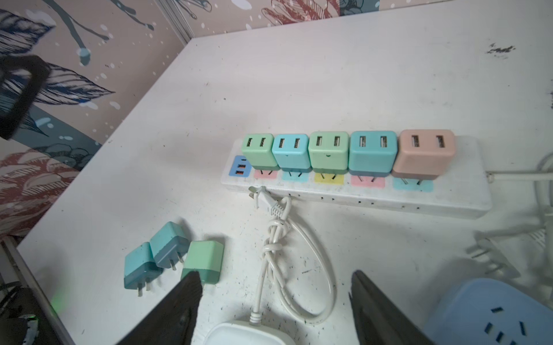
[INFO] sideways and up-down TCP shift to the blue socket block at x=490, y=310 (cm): 16 to the right / 6 down
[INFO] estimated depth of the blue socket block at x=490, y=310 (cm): 14
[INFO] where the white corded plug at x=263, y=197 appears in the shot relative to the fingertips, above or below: above
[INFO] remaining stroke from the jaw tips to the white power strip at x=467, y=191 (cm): 9
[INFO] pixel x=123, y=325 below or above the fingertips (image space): below
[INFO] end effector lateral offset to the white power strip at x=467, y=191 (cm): 18 to the right
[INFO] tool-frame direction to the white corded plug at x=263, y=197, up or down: down
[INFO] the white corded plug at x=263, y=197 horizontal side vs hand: left
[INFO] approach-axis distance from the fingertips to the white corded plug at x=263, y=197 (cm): 14
